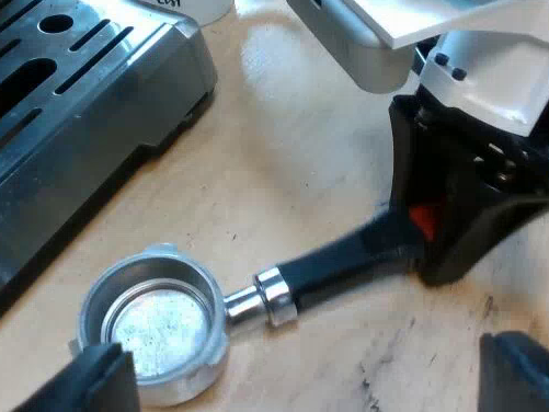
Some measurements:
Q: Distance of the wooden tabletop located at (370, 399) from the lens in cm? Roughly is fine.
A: 29 centimetres.
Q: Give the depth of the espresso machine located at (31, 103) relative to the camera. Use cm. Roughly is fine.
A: 33 centimetres.
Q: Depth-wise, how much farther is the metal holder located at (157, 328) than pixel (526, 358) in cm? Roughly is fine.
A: 19 centimetres.
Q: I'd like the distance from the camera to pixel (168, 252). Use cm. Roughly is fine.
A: 29 centimetres.
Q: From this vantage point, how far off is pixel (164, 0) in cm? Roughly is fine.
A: 47 centimetres.
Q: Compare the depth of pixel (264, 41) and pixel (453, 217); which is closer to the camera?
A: Pixel (453, 217).
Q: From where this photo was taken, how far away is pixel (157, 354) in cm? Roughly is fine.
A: 28 centimetres.
